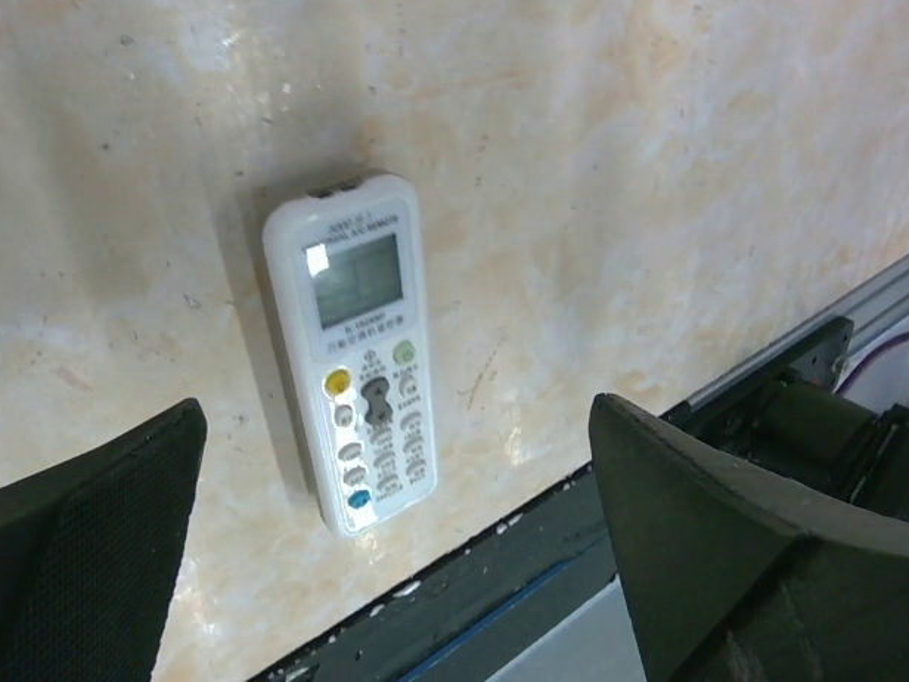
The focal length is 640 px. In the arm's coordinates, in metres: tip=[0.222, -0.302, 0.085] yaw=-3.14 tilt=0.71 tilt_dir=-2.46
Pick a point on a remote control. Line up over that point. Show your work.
Remote control: pixel (341, 238)
Spot straight below the gripper: (304, 330)
Error right in the image: about 0.012 m
Error up in the image: about 0.026 m
Image right, in the arm's axes = (cos(yaw), sin(yaw)) = (cos(-3.14), sin(-3.14)) = (-1.000, -0.002)
Image up, in the arm's axes = (-sin(yaw), cos(yaw)) = (0.002, -1.000)
Move = error right * image right + error up * image up = 0.012 * (-1.000, -0.002) + 0.026 * (0.002, -1.000) = (-0.012, -0.026) m
Goal = tip + move = (0.222, -0.302) + (-0.012, -0.026) = (0.210, -0.328) m
Length of the move = sqrt((-0.012)^2 + (-0.026)^2) = 0.029 m
Lined up already (within 0.02 m)? 0.029 >= 0.02, so no
